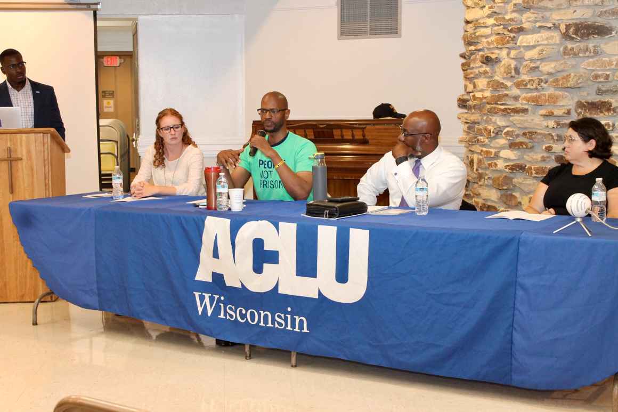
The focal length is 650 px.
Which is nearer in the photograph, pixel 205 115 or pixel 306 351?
pixel 306 351

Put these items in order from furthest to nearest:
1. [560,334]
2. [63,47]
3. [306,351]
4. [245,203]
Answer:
[63,47], [245,203], [306,351], [560,334]

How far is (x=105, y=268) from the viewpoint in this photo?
3.33m

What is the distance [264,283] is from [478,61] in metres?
2.89

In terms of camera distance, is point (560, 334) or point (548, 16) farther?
point (548, 16)

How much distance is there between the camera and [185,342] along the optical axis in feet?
11.0

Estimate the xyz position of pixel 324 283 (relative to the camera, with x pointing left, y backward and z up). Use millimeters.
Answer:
(-66, -2734, -324)

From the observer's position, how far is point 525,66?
4.34m

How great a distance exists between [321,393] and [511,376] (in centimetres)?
76

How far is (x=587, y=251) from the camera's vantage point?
7.49 ft

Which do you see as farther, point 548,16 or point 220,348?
point 548,16

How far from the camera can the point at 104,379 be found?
283cm

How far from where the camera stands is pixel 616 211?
309 centimetres

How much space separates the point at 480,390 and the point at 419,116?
1400 millimetres

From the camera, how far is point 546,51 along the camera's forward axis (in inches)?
165

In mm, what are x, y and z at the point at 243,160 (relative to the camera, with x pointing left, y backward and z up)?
(395, -3918, 275)

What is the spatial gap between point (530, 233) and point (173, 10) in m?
5.04

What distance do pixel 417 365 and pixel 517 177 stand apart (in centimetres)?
230

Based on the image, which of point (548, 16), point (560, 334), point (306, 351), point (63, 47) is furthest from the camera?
point (63, 47)

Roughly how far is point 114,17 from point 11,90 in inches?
72.3

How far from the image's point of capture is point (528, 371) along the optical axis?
241 centimetres

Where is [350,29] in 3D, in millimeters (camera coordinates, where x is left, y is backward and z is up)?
(-403, -6289, 1706)

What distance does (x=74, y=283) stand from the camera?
342cm
